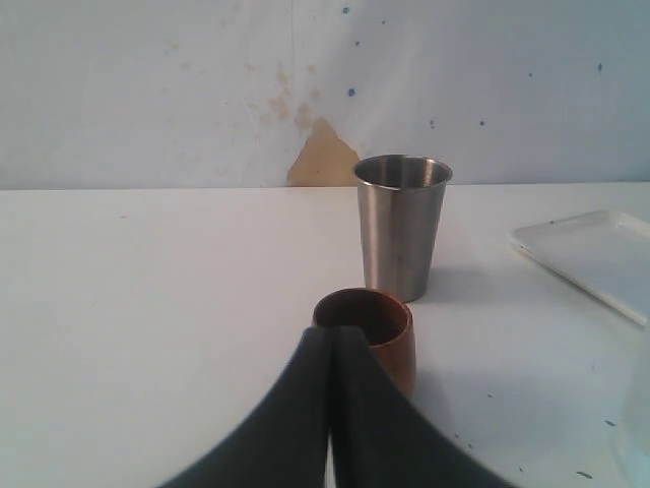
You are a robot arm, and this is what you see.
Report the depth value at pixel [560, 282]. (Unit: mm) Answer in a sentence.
The camera is separated from pixel [560, 282] by 510 mm.
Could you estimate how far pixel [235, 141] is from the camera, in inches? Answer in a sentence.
From the viewpoint of this photo, pixel [235, 141] is 28.7 in away.
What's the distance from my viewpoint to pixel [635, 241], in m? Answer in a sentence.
The camera is separated from pixel [635, 241] by 0.589 m.
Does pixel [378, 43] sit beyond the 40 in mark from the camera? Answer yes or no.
no
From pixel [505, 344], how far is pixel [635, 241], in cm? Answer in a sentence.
The segment joining pixel [505, 344] and pixel [635, 241] has a length of 27.8 cm.
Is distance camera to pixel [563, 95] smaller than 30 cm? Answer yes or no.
no
